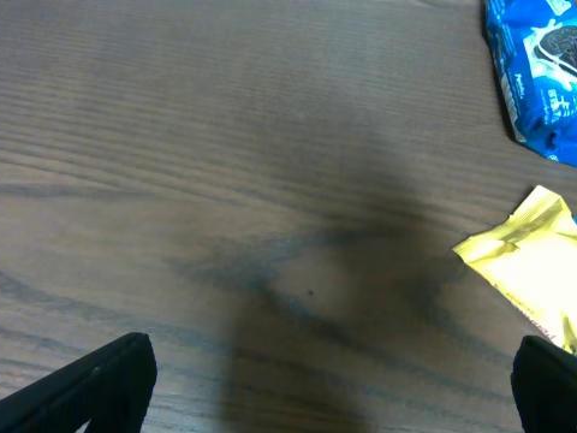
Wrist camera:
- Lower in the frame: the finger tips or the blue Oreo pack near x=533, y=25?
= the finger tips
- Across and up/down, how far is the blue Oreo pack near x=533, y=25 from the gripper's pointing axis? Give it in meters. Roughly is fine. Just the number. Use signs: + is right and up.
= +0.12, +0.07
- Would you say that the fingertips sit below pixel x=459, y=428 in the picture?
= no
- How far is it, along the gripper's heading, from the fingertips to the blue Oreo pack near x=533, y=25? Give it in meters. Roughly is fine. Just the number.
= 0.19
